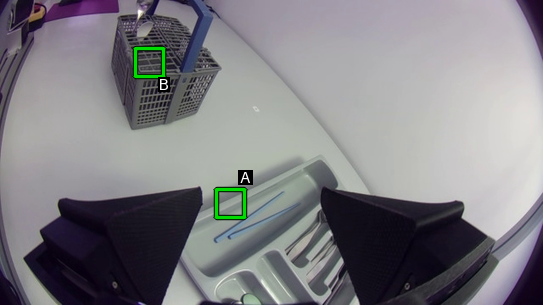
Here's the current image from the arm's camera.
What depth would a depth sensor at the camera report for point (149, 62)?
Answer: ~219 mm
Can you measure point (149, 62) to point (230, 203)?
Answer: ~230 mm
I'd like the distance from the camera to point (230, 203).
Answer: ~252 mm
